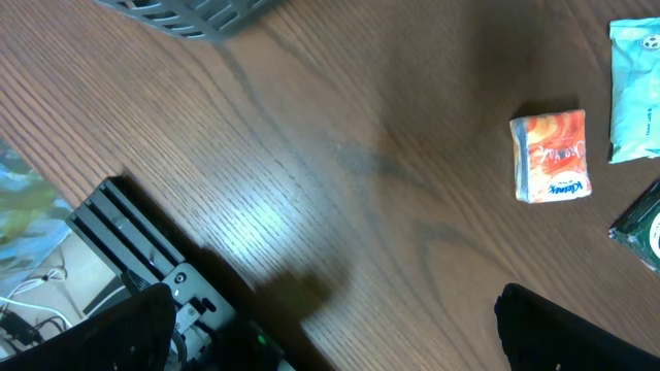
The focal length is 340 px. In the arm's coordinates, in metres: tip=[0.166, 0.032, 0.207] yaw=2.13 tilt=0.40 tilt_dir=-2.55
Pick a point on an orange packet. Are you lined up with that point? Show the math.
Orange packet: pixel (549, 134)
Where the gripper would land: (334, 210)
Offset right in the image ≈ 0.174 m
Offset up in the image ≈ 0.068 m
Image right, in the arm's axes = (cos(yaw), sin(yaw)) = (cos(2.13), sin(2.13)) = (-0.531, 0.848)
Image up, in the arm's axes = (-sin(yaw), cos(yaw)) = (-0.848, -0.531)
Move = offset right * image right + offset up * image up = 0.174 * (-0.531, 0.848) + 0.068 * (-0.848, -0.531) = (-0.150, 0.111) m
New position = tip + move = (0.166, 0.032) + (-0.150, 0.111) = (0.016, 0.143) m
Distance to move = sqrt((-0.150)^2 + 0.111^2) = 0.187 m
Lined up (within 0.02 m)? 0.187 >= 0.02, so no
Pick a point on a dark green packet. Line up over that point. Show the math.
Dark green packet: pixel (635, 227)
Where the gripper would land: (334, 210)
Offset right in the image ≈ 0.261 m
Offset up in the image ≈ -0.009 m
Image right, in the arm's axes = (cos(yaw), sin(yaw)) = (cos(2.13), sin(2.13)) = (-0.531, 0.848)
Image up, in the arm's axes = (-sin(yaw), cos(yaw)) = (-0.848, -0.531)
Move = offset right * image right + offset up * image up = 0.261 * (-0.531, 0.848) + (-0.009) * (-0.848, -0.531) = (-0.131, 0.226) m
New position = tip + move = (0.166, 0.032) + (-0.131, 0.226) = (0.035, 0.258) m
Distance to move = sqrt((-0.131)^2 + 0.226^2) = 0.261 m
Lined up before the move (within 0.02 m)? 0.261 >= 0.02, so no
